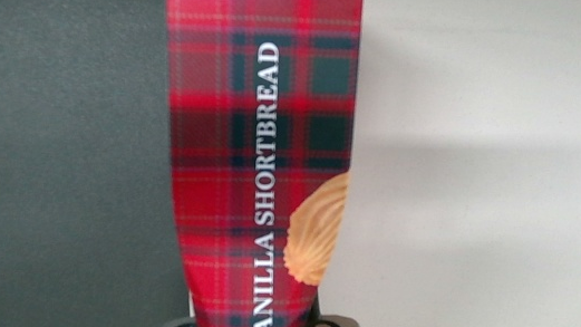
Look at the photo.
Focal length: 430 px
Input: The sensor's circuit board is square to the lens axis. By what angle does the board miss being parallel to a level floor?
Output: approx. 10°
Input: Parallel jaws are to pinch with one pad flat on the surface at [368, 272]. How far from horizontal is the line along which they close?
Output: approx. 87°
